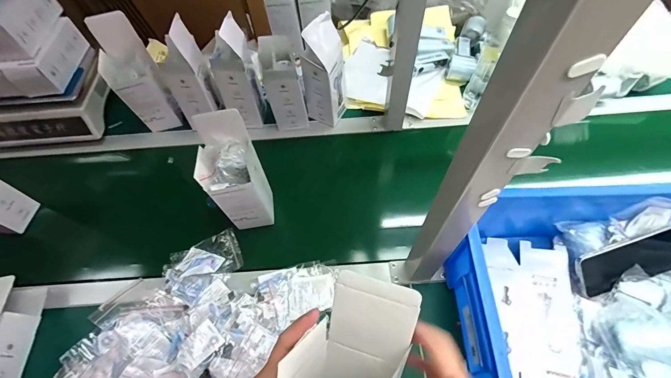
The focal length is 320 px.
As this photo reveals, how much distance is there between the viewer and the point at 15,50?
0.613 metres

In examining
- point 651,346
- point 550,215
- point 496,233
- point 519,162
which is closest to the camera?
point 519,162

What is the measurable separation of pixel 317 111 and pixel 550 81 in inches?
22.60

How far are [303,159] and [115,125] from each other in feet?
1.601

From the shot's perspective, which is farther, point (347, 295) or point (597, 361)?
point (597, 361)

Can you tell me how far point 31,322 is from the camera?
21.78 inches

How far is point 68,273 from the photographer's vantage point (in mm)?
690

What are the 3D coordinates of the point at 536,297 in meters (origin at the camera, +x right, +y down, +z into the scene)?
(0.320, 0.173, 0.516)

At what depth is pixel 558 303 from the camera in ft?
1.655

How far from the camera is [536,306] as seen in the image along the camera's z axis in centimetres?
50.9

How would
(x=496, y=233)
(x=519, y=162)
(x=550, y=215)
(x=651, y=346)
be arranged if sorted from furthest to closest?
(x=496, y=233), (x=550, y=215), (x=651, y=346), (x=519, y=162)

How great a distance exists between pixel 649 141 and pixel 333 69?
52.65 inches

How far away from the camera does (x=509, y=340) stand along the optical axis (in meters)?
0.501

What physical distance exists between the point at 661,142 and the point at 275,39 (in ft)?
4.830

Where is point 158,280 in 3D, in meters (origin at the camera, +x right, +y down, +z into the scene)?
(-0.324, 0.167, 0.595)

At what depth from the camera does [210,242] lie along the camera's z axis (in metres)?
0.625

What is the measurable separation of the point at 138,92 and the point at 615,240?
89.2 cm

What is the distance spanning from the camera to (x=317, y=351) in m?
0.290

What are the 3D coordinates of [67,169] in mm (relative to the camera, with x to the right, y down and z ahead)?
(-710, -53, 860)

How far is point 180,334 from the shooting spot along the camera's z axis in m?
0.530

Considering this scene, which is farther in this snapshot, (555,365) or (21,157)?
(21,157)

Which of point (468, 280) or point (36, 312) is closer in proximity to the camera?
point (468, 280)

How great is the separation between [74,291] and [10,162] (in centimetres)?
44.2
